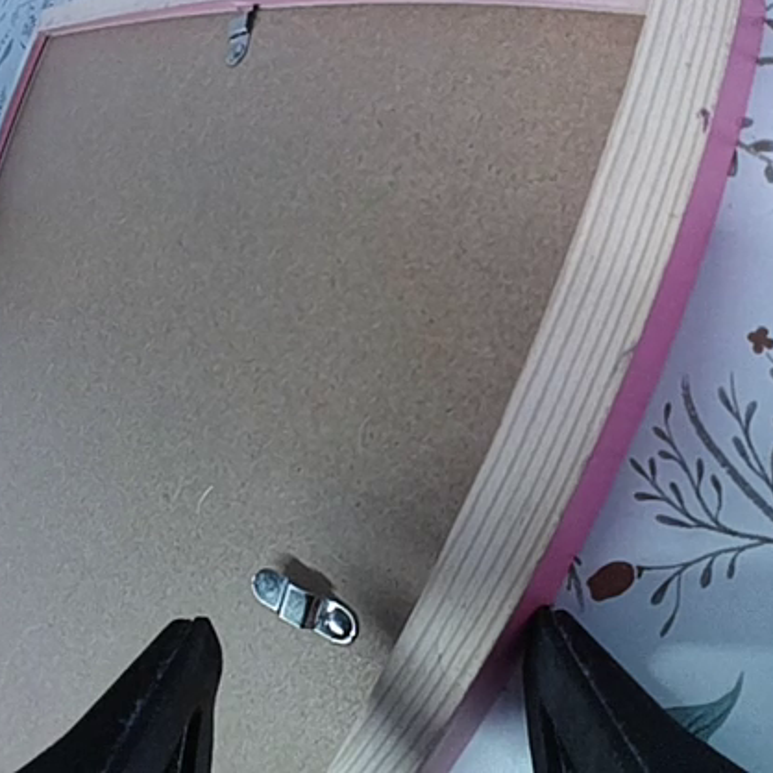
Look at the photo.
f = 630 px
What distance is the small metal clip at pixel (326, 616) from the camera at? No need to be exact. Use a full sentence.
Answer: The camera sees the small metal clip at pixel (326, 616) at a depth of 113 mm.
